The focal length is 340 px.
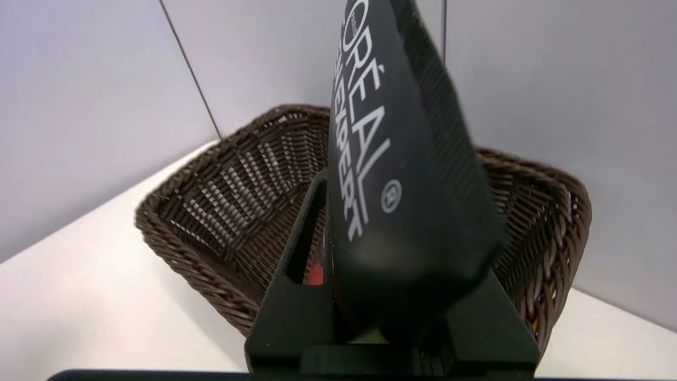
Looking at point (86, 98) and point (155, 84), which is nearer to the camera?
point (86, 98)

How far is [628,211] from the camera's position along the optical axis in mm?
219

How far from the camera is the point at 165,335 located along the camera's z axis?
0.30 metres

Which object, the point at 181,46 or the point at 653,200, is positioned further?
the point at 181,46

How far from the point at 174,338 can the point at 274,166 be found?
0.19 metres

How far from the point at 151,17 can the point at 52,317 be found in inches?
14.68

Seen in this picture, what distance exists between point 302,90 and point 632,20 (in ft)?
0.90

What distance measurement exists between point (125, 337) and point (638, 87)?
417 mm

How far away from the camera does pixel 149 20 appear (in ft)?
1.47

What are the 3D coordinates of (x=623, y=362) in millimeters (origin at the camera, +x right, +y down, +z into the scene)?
(192, 116, 231)

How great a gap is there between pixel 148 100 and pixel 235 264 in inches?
11.92

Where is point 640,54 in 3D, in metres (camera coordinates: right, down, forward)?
(0.151, -0.070, 0.172)

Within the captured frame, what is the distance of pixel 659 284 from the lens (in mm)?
232

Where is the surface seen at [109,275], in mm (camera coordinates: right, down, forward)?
(-251, 90, 369)

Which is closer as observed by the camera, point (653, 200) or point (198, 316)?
point (653, 200)

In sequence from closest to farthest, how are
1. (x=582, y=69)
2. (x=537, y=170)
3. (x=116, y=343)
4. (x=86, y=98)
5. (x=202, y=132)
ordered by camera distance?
(x=582, y=69) < (x=537, y=170) < (x=116, y=343) < (x=86, y=98) < (x=202, y=132)

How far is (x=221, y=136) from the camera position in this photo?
1.889ft

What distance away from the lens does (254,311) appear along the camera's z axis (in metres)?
0.19

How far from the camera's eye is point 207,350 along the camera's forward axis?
11.26 inches

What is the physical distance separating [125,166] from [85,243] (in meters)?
0.13

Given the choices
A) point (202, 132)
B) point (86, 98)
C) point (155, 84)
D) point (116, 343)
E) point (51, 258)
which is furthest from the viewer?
point (202, 132)

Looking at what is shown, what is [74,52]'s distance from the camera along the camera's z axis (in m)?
0.41

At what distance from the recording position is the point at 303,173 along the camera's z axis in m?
0.40
